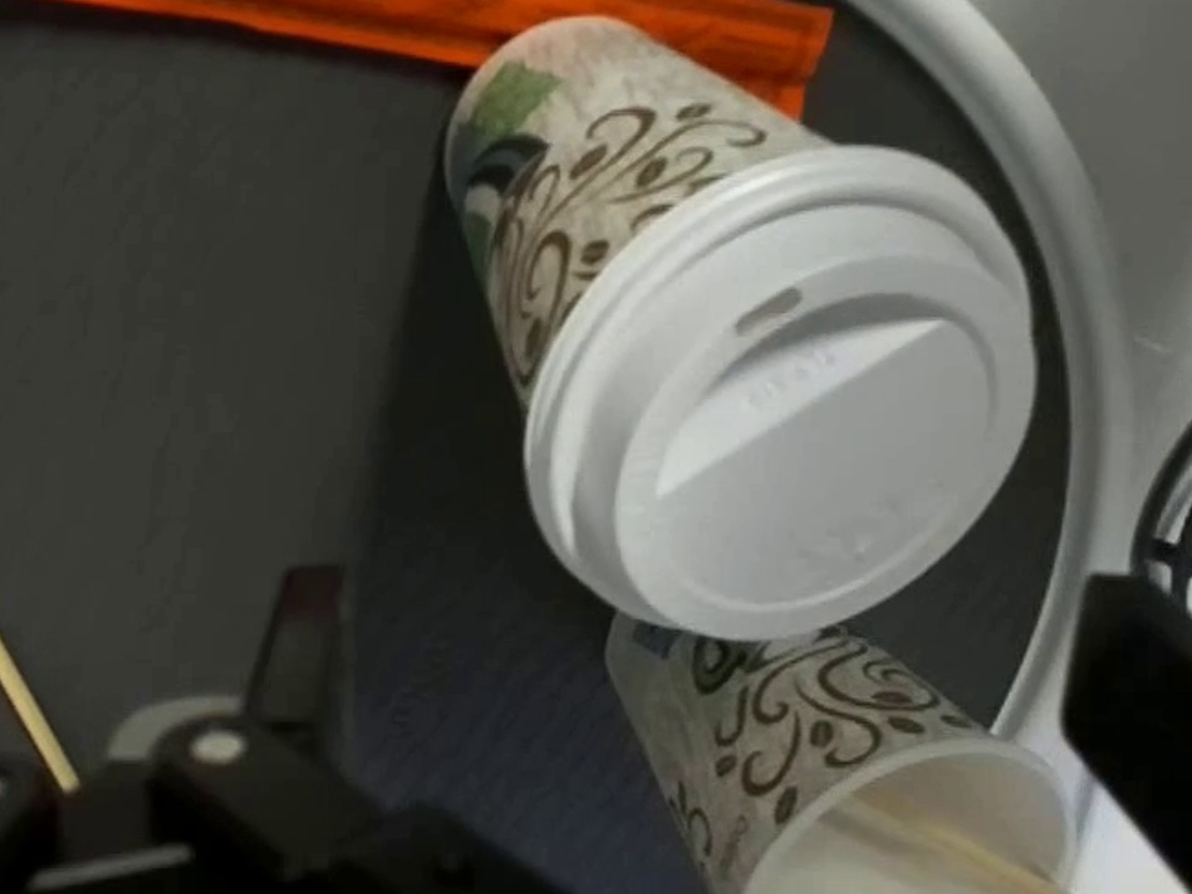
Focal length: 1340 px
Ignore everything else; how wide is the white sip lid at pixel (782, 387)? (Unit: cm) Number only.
8.9
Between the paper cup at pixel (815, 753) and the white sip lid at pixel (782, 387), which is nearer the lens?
white sip lid
